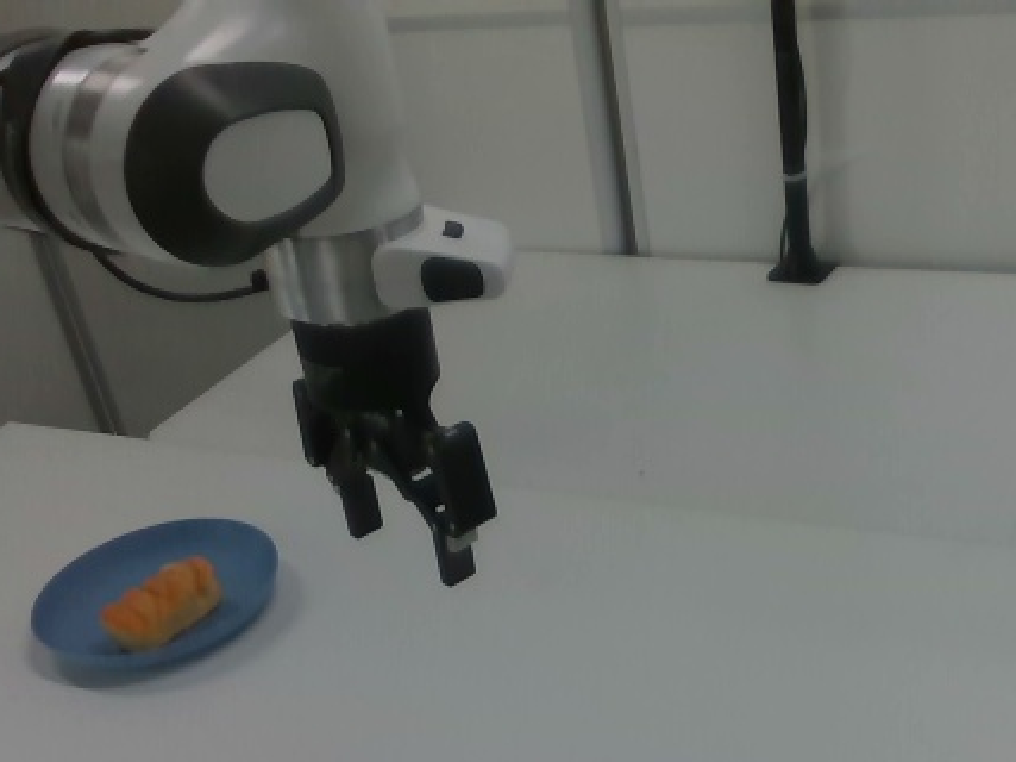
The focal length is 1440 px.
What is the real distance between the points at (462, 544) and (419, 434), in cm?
7.1
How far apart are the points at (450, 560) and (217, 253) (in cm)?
23.9
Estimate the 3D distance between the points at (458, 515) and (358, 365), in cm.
9.7
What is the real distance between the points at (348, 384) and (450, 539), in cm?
10.6
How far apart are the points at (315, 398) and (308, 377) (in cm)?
1.2
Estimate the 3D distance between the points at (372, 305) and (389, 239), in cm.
3.6
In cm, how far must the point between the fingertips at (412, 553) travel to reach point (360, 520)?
4.5
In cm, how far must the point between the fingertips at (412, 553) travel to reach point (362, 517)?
4.5
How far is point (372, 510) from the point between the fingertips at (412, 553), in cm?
4.6
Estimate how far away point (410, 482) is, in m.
0.813
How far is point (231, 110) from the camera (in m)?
0.636
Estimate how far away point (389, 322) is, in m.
0.778
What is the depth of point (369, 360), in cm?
77.2
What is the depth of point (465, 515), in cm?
80.5
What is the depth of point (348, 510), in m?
0.890
